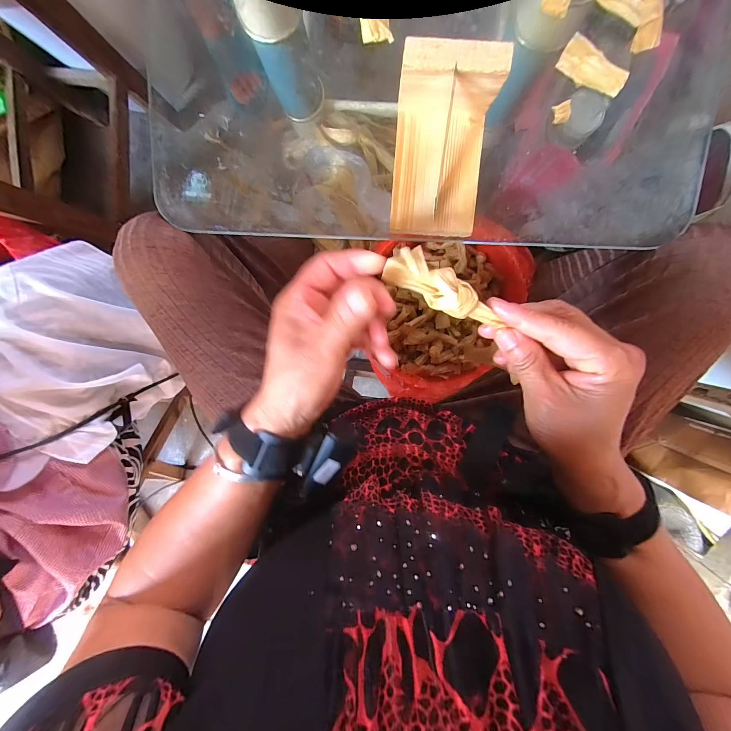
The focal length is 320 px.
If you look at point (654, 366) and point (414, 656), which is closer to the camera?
point (414, 656)

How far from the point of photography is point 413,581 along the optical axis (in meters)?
0.170

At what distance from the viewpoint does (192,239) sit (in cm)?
31.3

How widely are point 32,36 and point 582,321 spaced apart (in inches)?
36.91

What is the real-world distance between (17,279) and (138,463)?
28.6 centimetres

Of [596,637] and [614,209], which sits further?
[614,209]

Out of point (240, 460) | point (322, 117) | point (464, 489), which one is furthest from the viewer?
point (322, 117)

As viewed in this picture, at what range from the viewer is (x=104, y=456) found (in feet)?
1.383

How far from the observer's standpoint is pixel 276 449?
240mm

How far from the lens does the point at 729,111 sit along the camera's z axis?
0.652 metres

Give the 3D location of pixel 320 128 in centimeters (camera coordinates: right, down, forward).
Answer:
(-7.9, -41.6, 56.7)

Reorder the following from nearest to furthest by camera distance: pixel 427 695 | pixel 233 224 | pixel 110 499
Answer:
pixel 427 695 < pixel 233 224 < pixel 110 499

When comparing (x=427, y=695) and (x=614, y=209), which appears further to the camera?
(x=614, y=209)

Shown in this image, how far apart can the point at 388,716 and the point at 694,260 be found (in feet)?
1.213

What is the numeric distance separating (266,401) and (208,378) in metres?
0.151

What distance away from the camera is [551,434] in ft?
0.681

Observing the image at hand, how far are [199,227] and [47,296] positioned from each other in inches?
7.99

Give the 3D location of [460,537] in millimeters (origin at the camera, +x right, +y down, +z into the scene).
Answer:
(60, 108, 203)

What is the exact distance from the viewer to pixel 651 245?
0.969 feet

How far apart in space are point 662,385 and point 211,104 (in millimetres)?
947

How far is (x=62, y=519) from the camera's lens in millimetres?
384

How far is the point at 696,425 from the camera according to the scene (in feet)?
2.200

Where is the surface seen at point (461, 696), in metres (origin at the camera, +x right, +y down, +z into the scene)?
(0.042, 0.144, 0.141)
